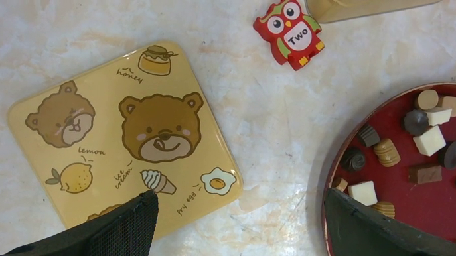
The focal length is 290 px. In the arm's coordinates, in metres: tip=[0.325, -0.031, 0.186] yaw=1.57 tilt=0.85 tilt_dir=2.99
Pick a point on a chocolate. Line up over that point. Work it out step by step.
Chocolate: pixel (452, 152)
Where the gripper would land: (215, 173)
Offset right in the image ≈ 0.281 m
Offset up in the image ≈ 0.023 m
Image right, in the arm's axes = (cos(yaw), sin(yaw)) = (cos(1.57), sin(1.57)) = (0.001, 1.000)
Image up, in the arm's axes = (-sin(yaw), cos(yaw)) = (-1.000, 0.001)
Move = offset right * image right + offset up * image up = 0.281 * (0.001, 1.000) + 0.023 * (-1.000, 0.001) = (-0.023, 0.281) m
Target = tip + move = (0.325, -0.031) + (-0.023, 0.281) = (0.302, 0.250) m
Length of the move = sqrt((-0.023)^2 + 0.281^2) = 0.282 m
Lined up before the move (within 0.02 m)? 0.282 >= 0.02, so no
